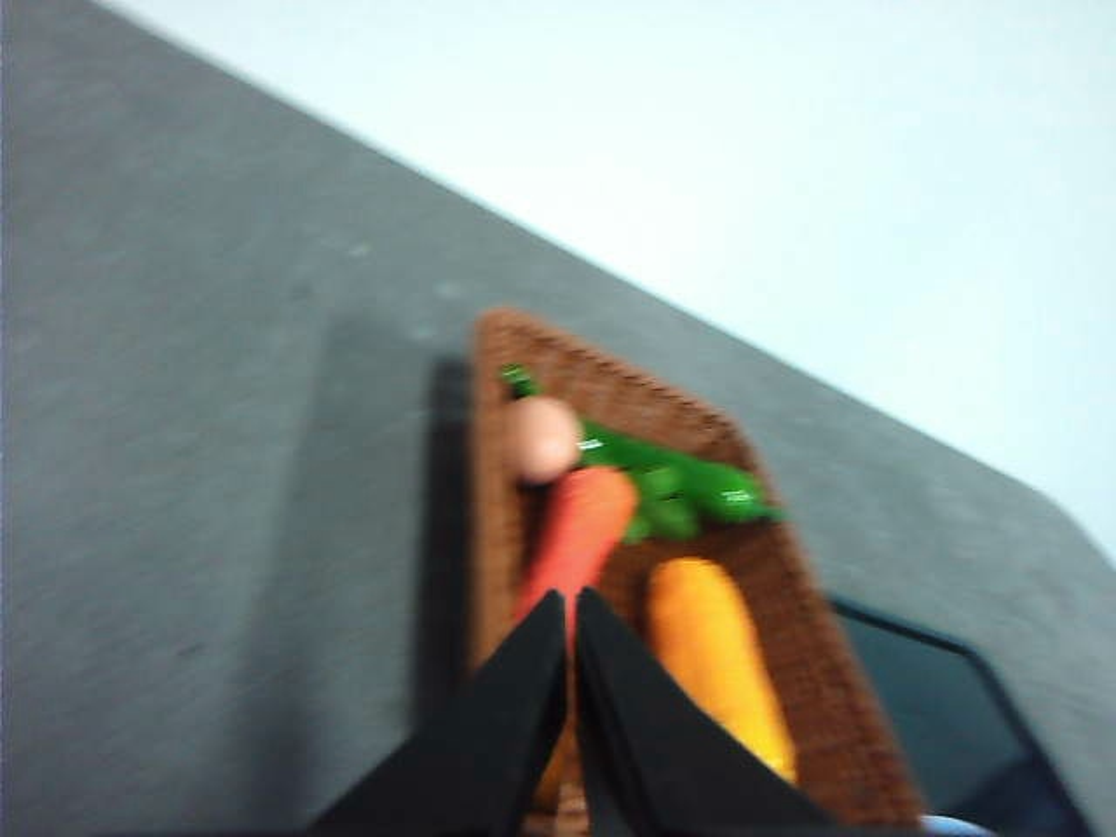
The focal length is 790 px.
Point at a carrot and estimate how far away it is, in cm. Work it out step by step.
Pixel: (576, 525)
Edges: (541, 541), (602, 568)
Span in the image = sqrt((602 - 541)^2 + (568 - 541)^2) = 67 px
True span ≈ 3.0 cm
Distance from the camera = focal length * true span / span in the image = 790 * 3.0 / 67 = 35.4 cm
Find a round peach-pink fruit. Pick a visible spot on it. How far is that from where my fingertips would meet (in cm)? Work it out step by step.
Where the fingertips would meet: at (577, 610), depth ≈ 12.3 cm
Round peach-pink fruit: at (544, 438), depth ≈ 39.8 cm
Forward = object depth - fingertip depth = 39.8 - 12.3 = 27.5 cm
Right of the fingertips ≈ -1.4 cm
Down from the fingertips ≈ -2.0 cm
Straight-line distance = sqrt(forward^2 + right^2 + down^2) = sqrt(27.5^2 + (-1.4)^2 + (-2.0)^2) = 27.6 cm
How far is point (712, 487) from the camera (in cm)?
43.8
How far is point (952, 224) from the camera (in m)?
0.832
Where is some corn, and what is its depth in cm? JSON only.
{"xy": [719, 663], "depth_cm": 33.0}
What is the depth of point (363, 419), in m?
0.407
